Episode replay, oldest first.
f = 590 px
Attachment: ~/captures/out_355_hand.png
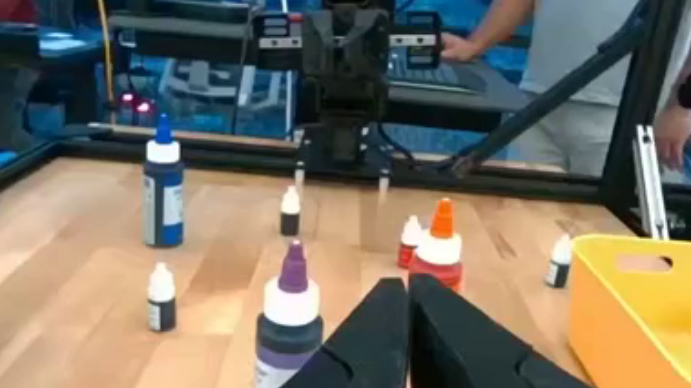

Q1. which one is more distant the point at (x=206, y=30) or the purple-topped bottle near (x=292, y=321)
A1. the point at (x=206, y=30)

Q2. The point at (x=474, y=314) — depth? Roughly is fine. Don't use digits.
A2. eighty-five millimetres

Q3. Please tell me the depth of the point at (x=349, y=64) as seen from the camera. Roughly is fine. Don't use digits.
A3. five hundred forty-nine millimetres

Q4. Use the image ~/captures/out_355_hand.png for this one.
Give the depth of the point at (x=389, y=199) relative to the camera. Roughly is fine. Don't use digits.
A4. seven hundred twenty-four millimetres

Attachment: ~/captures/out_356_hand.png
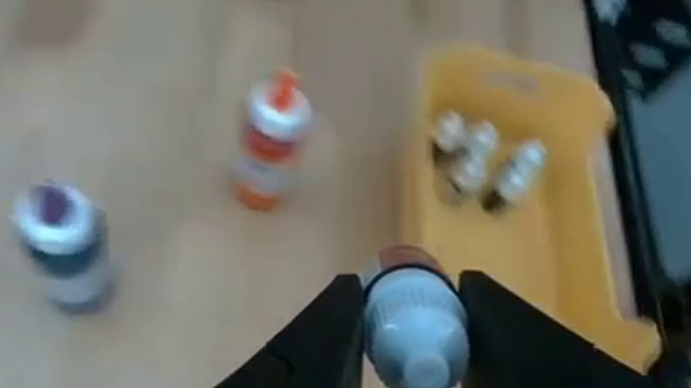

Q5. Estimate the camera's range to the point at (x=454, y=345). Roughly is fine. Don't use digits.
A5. eighty-eight millimetres

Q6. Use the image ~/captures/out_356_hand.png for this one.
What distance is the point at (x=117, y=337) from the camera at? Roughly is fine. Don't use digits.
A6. three hundred twenty-six millimetres

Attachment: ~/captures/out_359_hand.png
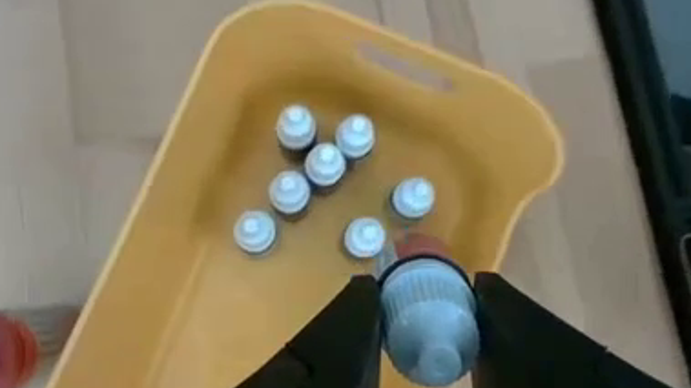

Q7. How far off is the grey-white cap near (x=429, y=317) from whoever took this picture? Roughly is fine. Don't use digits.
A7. ninety-one millimetres

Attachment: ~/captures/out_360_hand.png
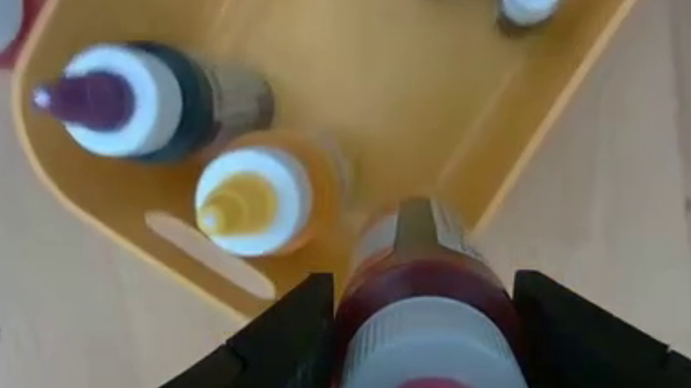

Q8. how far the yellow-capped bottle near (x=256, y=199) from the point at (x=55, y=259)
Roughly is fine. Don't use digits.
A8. one hundred sixty-one millimetres

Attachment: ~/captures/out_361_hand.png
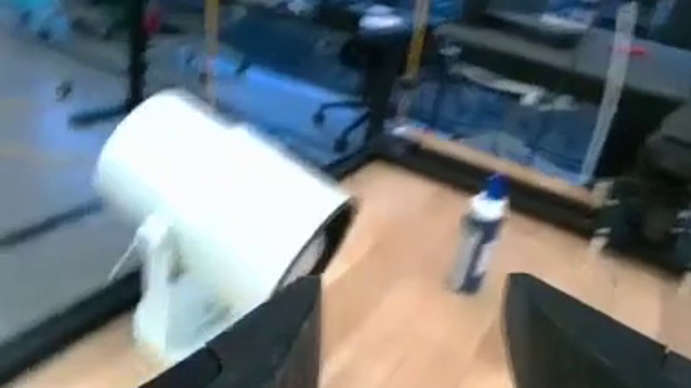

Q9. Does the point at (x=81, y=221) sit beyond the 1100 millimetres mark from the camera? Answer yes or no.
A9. yes

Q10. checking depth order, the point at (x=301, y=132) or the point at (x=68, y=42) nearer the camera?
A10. the point at (x=301, y=132)

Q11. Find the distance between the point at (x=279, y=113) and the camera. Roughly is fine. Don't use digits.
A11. two thousand seven hundred seventy-eight millimetres

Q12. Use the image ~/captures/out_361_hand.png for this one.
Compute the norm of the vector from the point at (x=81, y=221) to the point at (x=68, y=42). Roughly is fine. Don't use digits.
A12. one thousand eight hundred thirty millimetres

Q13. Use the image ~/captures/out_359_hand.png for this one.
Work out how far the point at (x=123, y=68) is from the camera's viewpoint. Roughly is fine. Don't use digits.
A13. two hundred ninety-nine millimetres

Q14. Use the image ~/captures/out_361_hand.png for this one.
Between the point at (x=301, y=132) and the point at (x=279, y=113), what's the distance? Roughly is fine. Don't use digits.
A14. one hundred eighty-three millimetres

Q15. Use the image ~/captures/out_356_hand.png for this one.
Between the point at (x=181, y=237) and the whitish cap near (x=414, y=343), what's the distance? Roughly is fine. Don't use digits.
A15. two hundred ninety-eight millimetres

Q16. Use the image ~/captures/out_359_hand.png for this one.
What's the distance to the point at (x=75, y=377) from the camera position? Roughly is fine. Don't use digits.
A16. two hundred eight millimetres

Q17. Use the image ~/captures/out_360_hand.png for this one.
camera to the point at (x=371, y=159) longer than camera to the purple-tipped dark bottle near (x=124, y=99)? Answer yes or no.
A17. yes

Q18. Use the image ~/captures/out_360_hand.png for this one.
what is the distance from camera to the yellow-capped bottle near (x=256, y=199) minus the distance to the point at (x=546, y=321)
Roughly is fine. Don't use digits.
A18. sixty-eight millimetres

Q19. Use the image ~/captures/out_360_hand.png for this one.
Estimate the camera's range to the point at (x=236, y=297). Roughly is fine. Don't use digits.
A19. one hundred sixty-nine millimetres

